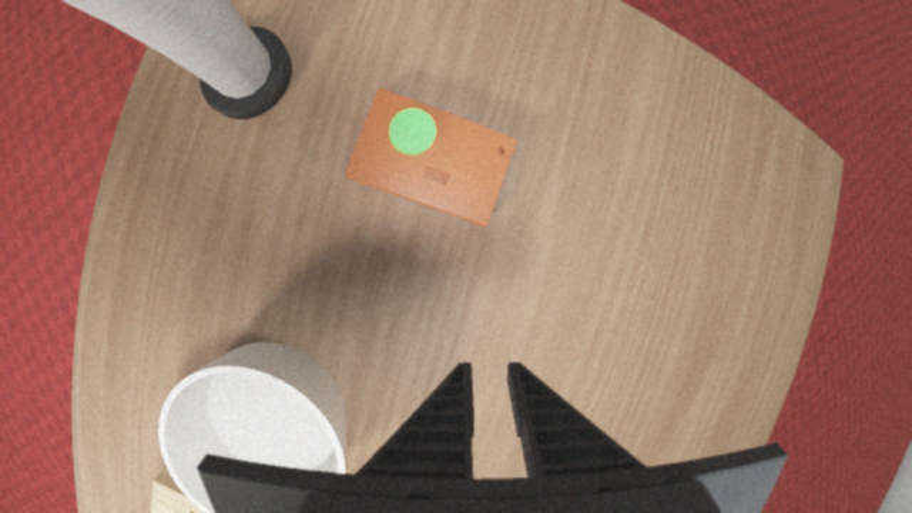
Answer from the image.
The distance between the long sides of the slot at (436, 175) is 0.4 inches.
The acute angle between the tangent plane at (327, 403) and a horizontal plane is 86 degrees.
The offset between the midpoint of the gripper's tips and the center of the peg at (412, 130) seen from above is 4.9 inches.
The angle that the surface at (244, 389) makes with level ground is 0 degrees.
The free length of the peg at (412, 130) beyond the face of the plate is 0.4 inches.
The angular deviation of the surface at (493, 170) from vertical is 90 degrees.
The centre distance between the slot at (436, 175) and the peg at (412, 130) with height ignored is 1.7 inches.
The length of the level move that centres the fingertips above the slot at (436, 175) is 3.4 inches.
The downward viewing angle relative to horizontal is 81 degrees.
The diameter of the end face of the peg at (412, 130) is 1.5 inches.
